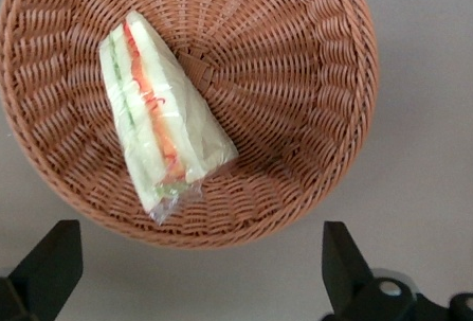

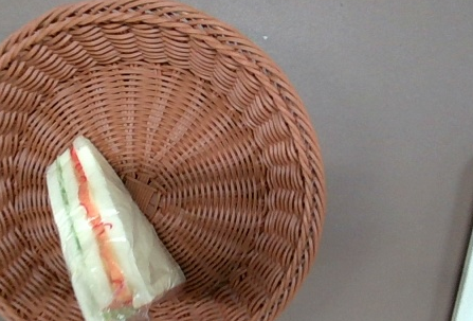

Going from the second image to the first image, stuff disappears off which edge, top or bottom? Top
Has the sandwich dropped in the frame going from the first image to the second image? Yes
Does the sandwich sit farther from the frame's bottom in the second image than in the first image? No
